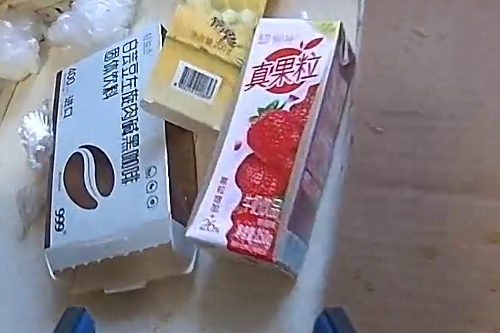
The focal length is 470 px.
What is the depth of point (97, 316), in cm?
28.6
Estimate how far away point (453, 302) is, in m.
0.190
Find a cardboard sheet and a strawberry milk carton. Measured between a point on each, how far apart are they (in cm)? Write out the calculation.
Cardboard sheet: pixel (486, 253), depth ≈ 18.9 cm
Strawberry milk carton: pixel (255, 211), depth ≈ 22.1 cm
Gap in the image plane ≈ 10.8 cm
Depth gap = 22.1 − 18.9 = 3.2 cm
Distance = √(gap in the image plane² + depth gap²) = √(10.8² + 3.2²) = 11.3 cm
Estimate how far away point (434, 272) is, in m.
0.198
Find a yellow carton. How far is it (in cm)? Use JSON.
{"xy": [194, 79], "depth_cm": 24.8}
